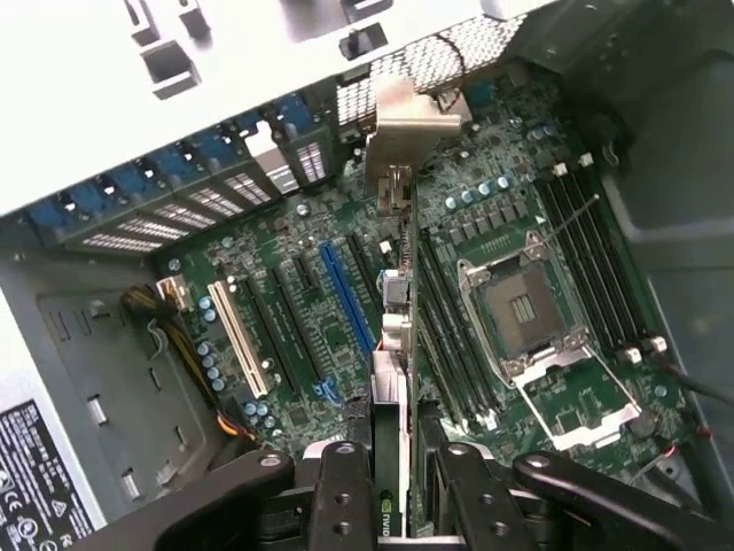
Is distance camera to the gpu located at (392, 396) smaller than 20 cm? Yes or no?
Yes.

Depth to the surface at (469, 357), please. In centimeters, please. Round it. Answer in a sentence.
The camera is separated from the surface at (469, 357) by 33 cm.

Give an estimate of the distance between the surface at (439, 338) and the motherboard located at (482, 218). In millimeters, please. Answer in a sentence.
The Euclidean distance from the surface at (439, 338) to the motherboard located at (482, 218) measures 91 mm.

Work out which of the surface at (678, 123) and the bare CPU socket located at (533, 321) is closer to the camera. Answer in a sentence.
Of the surface at (678, 123) and the bare CPU socket located at (533, 321), the shallower in depth is the surface at (678, 123).

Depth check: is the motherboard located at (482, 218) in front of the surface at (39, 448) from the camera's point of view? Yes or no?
No.

